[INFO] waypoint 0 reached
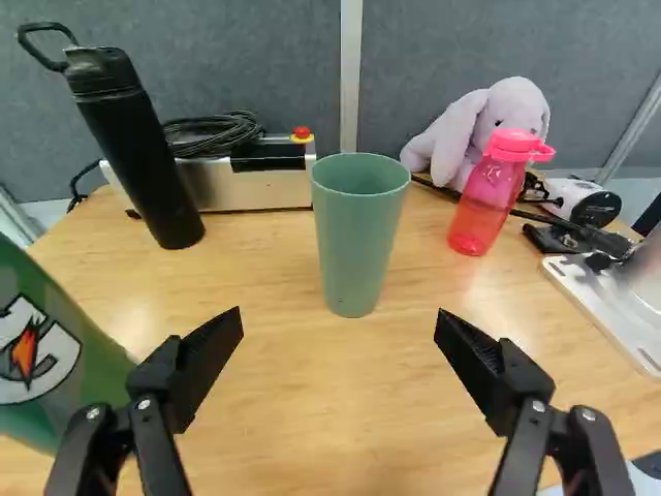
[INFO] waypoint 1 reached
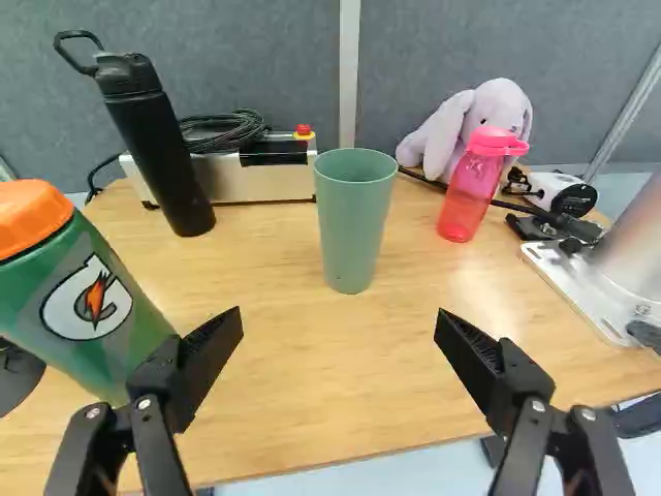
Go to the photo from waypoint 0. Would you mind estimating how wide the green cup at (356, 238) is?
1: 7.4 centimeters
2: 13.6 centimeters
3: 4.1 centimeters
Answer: 1: 7.4 centimeters
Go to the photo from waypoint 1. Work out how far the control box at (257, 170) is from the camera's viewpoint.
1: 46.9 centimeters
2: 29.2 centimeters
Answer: 1: 46.9 centimeters
